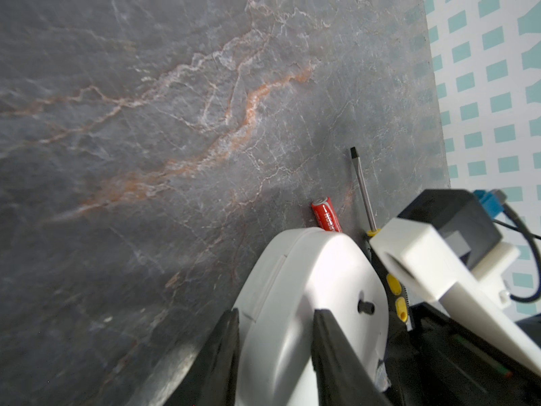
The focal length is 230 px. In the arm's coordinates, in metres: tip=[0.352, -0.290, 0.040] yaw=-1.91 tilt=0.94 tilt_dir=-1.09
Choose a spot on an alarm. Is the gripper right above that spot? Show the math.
Alarm: pixel (310, 280)
Spot straight below the gripper: (273, 325)
Gap right in the image ≈ 0.014 m
Gap up in the image ≈ 0.017 m
Image right, in the arm's axes = (cos(yaw), sin(yaw)) = (cos(-1.91), sin(-1.91)) = (-0.333, -0.943)
Image up, in the arm's axes = (-sin(yaw), cos(yaw)) = (0.943, -0.333)
Move = gap right · image right + gap up · image up = 0.014 · (-0.333, -0.943) + 0.017 · (0.943, -0.333) = (0.011, -0.019) m
New position = tip + move = (0.352, -0.290) + (0.011, -0.019) = (0.363, -0.309) m
Distance to move = √(0.011² + (-0.019)²) = 0.022 m
Lined up (within 0.02 m)? 0.022 ≥ 0.02, so no
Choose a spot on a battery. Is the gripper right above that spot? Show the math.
Battery: pixel (325, 218)
Spot straight below the gripper: (273, 325)
Gap right in the image ≈ 0.064 m
Gap up in the image ≈ 0.046 m
Image right, in the arm's axes = (cos(yaw), sin(yaw)) = (cos(-1.91), sin(-1.91)) = (-0.333, -0.943)
Image up, in the arm's axes = (-sin(yaw), cos(yaw)) = (0.943, -0.333)
Move = gap right · image right + gap up · image up = 0.064 · (-0.333, -0.943) + 0.046 · (0.943, -0.333) = (0.022, -0.076) m
New position = tip + move = (0.352, -0.290) + (0.022, -0.076) = (0.374, -0.366) m
Distance to move = √(0.022² + (-0.076)²) = 0.079 m
Lined up (within 0.02 m)? 0.079 ≥ 0.02, so no
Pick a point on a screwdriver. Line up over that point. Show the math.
Screwdriver: pixel (364, 190)
Spot straight below the gripper: (273, 325)
Gap right in the image ≈ 0.126 m
Gap up in the image ≈ 0.072 m
Image right, in the arm's axes = (cos(yaw), sin(yaw)) = (cos(-1.91), sin(-1.91)) = (-0.333, -0.943)
Image up, in the arm's axes = (-sin(yaw), cos(yaw)) = (0.943, -0.333)
Move = gap right · image right + gap up · image up = 0.126 · (-0.333, -0.943) + 0.072 · (0.943, -0.333) = (0.026, -0.143) m
New position = tip + move = (0.352, -0.290) + (0.026, -0.143) = (0.378, -0.433) m
Distance to move = √(0.026² + (-0.143)²) = 0.145 m
Lined up before the move (within 0.02 m)? 0.145 ≥ 0.02, so no
